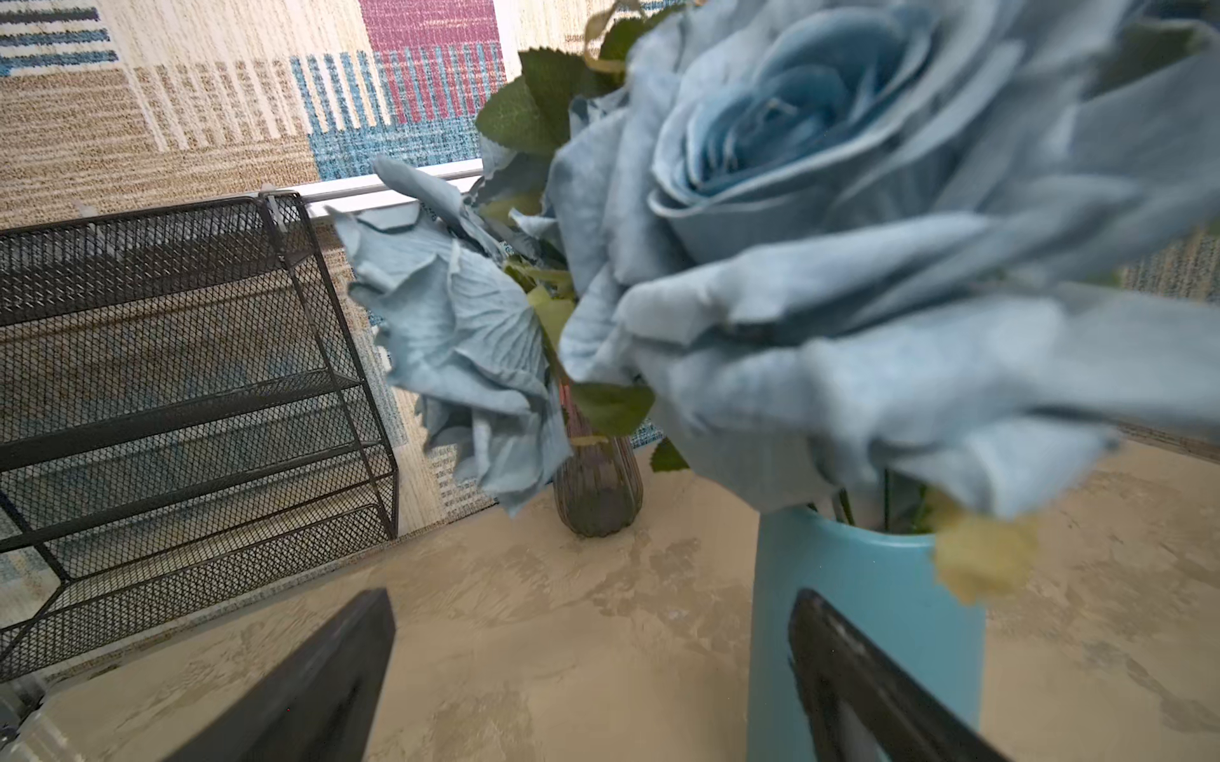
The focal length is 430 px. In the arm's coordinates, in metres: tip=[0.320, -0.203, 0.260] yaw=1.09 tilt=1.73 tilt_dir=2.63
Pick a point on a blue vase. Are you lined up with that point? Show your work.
Blue vase: pixel (870, 573)
Where the gripper would land if lowered vertically: below the picture
Offset right in the picture ≈ 0.087 m
Offset up in the picture ≈ 0.040 m
Picture right, in the arm's axes = (cos(yaw), sin(yaw)) = (cos(1.09), sin(1.09)) = (0.462, 0.887)
Picture up, in the arm's axes = (-sin(yaw), cos(yaw)) = (-0.887, 0.462)
Move = offset right * picture right + offset up * picture up = 0.087 * (0.462, 0.887) + 0.040 * (-0.887, 0.462) = (0.005, 0.096) m
New position = tip + move = (0.320, -0.203) + (0.005, 0.096) = (0.325, -0.107) m
Distance to move = sqrt(0.005^2 + 0.096^2) = 0.096 m
Lined up (within 0.02 m)? 0.096 >= 0.02, so no
